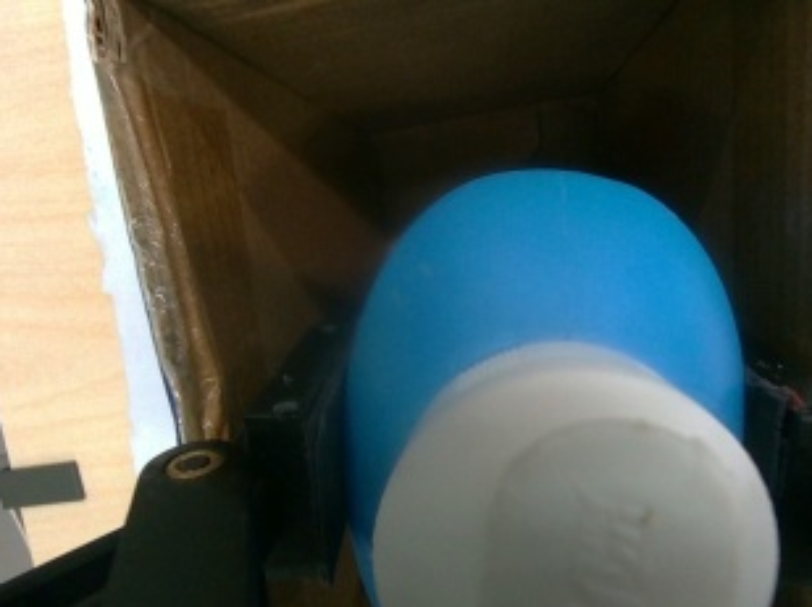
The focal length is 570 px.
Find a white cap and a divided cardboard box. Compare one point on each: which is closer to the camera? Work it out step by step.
White cap: at (574, 516), depth ≈ 5.5 cm
Divided cardboard box: at (303, 111), depth ≈ 13.7 cm
Comparison: 5.5 < 13.7
Closer: white cap
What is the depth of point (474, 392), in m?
0.061
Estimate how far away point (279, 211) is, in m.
0.124
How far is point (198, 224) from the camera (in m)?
0.090
